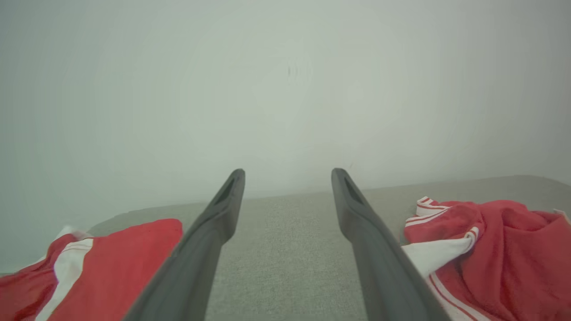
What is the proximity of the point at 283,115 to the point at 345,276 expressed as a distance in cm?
38.4

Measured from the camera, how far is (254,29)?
0.45 m

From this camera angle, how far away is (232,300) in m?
0.23

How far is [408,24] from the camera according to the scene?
0.48m

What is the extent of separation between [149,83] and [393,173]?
2.182 feet

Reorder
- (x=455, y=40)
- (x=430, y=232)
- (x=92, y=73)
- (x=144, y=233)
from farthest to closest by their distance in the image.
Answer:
(x=455, y=40)
(x=92, y=73)
(x=144, y=233)
(x=430, y=232)

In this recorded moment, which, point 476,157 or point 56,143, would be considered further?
point 476,157

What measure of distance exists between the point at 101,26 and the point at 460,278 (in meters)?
0.72

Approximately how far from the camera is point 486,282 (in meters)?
0.19

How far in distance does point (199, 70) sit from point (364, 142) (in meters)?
0.44

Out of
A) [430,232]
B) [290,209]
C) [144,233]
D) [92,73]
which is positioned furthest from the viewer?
[92,73]

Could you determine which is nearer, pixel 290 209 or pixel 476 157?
pixel 290 209

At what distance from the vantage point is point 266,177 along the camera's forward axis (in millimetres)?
576

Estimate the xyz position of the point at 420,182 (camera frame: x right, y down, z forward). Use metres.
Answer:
(0.404, 0.035, 0.641)

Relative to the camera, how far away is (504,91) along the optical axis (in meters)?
0.57

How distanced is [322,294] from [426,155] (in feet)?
1.82

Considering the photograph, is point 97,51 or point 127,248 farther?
point 97,51

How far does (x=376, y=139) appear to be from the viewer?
575mm

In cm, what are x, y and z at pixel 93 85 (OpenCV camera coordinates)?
(-42.7, -18.8, 44.9)

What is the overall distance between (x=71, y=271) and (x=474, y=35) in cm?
89.8

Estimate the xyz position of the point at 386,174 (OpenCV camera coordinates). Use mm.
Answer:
(290, 9, 618)

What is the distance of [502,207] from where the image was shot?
20.6 centimetres

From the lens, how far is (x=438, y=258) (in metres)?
0.20
